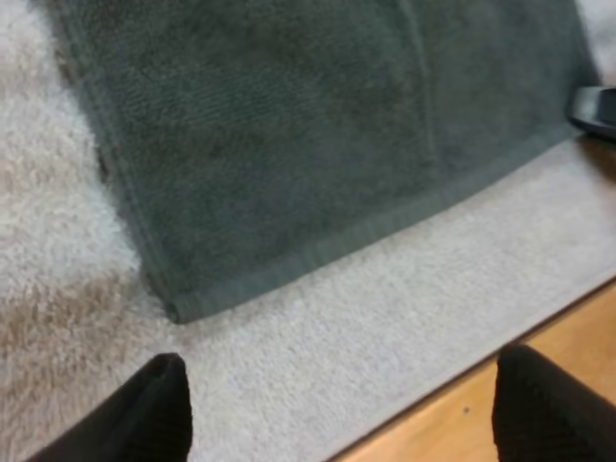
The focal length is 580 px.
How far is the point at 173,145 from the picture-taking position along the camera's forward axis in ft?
0.681

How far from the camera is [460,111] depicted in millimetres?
299

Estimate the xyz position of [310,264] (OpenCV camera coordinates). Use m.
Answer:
(-0.005, 0.009, 0.245)

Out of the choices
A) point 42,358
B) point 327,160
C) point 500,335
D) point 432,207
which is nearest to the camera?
point 42,358

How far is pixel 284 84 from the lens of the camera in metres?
0.235

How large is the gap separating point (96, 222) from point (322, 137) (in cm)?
10.0

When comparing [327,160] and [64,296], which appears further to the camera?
[327,160]

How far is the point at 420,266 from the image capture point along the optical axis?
284mm

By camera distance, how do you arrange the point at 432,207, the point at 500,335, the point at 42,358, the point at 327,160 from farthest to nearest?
the point at 500,335
the point at 432,207
the point at 327,160
the point at 42,358

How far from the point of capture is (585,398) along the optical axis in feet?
0.260

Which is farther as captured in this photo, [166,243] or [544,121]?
[544,121]

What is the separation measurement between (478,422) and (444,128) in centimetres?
15.3

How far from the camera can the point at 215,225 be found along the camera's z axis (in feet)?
0.715

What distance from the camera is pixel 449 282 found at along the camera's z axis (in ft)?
0.976

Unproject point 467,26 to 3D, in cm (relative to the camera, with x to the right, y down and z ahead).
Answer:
(7.4, -10.9, 30.0)

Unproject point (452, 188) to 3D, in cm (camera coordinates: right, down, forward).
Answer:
(6.6, -2.7, 29.7)

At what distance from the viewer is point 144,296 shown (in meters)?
0.203

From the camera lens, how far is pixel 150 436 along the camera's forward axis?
3.15 inches

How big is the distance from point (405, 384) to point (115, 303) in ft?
0.474

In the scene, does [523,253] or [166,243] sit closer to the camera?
[166,243]

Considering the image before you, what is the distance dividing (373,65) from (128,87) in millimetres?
113

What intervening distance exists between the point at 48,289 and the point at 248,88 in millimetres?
102

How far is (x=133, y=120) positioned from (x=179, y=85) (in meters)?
0.022
